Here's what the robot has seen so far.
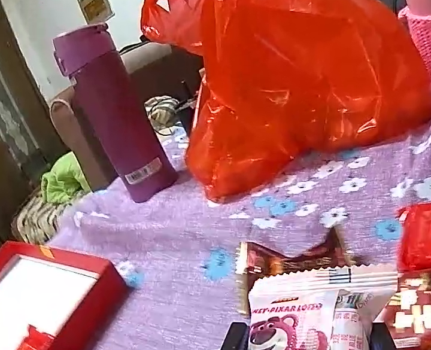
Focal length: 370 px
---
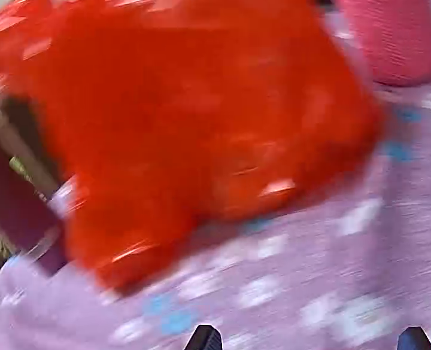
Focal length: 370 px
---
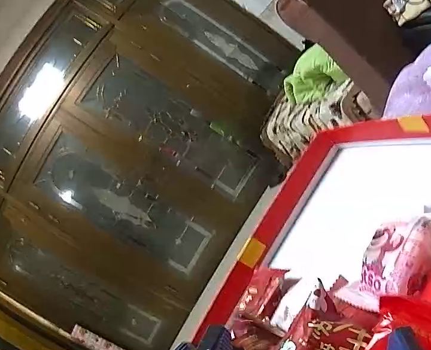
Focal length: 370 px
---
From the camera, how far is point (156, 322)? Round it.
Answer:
307 cm
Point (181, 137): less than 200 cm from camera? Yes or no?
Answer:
no
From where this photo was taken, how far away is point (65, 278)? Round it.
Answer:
294 cm
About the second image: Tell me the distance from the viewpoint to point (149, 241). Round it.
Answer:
25 cm
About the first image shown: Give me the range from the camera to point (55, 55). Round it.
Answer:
38 cm
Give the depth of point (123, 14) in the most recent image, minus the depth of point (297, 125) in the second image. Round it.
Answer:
281 cm
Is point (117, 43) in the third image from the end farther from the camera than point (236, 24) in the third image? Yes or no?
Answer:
no
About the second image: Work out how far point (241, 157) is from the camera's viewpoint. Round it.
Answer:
23 cm
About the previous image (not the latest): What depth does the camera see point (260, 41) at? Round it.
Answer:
21 cm
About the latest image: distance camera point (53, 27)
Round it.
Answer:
292 cm
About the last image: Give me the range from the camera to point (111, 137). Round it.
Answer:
303 cm
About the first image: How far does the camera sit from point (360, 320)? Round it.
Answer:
9 cm
